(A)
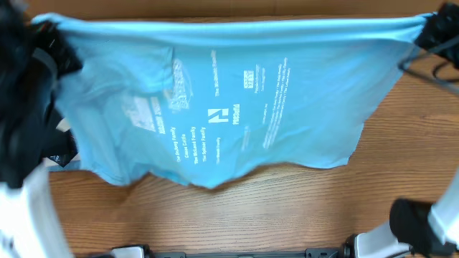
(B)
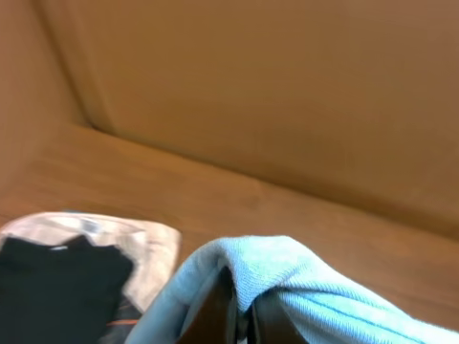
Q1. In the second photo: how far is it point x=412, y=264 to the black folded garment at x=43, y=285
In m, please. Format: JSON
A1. {"answer_m": 0.660}

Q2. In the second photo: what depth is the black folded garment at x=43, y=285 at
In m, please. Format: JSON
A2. {"answer_m": 0.405}

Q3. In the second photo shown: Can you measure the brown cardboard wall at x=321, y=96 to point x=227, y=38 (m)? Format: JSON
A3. {"answer_m": 0.174}

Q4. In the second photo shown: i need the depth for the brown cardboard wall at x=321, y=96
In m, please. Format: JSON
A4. {"answer_m": 0.497}

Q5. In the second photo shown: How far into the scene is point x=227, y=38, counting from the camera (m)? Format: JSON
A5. {"answer_m": 0.476}

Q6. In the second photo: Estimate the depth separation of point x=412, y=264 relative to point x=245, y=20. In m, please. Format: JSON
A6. {"answer_m": 0.182}

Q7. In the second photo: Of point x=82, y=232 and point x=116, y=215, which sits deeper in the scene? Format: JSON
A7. {"answer": "point x=116, y=215"}

